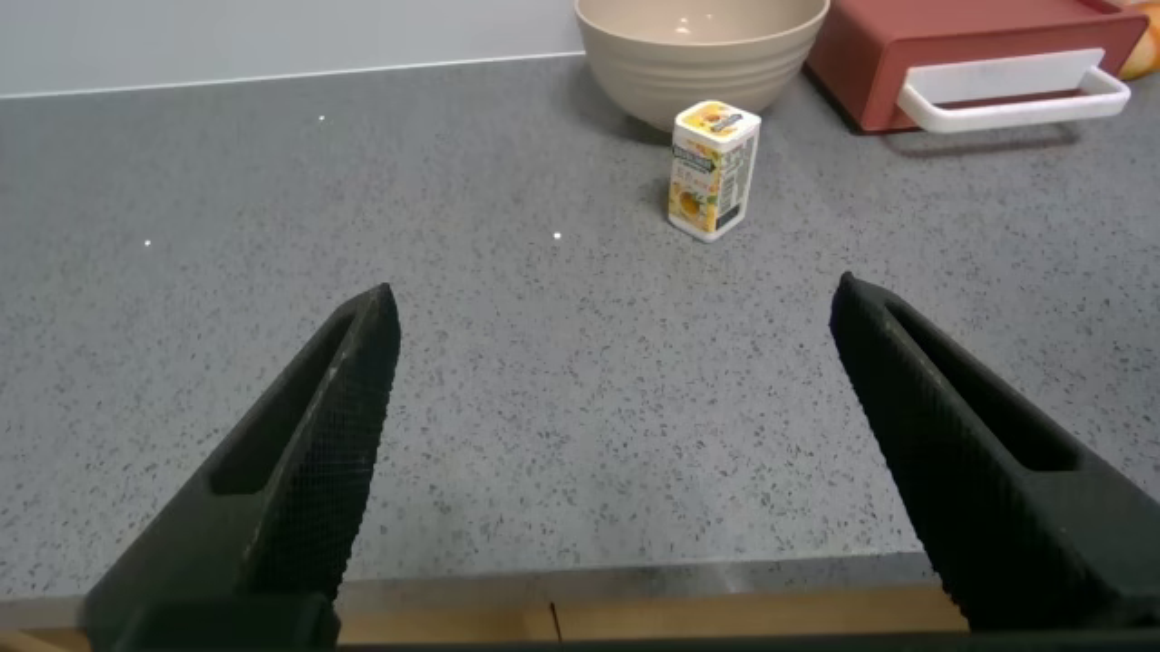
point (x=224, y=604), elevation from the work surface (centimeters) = 19.7
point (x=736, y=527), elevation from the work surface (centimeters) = 0.0
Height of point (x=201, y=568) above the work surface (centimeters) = 19.6
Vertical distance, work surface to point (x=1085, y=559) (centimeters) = 19.3
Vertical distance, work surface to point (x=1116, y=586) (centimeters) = 19.4
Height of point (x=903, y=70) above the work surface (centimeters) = 5.7
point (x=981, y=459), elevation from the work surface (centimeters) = 18.8
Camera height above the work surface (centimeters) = 25.8
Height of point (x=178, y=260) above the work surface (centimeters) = 0.0
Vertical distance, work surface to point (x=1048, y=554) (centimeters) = 19.0
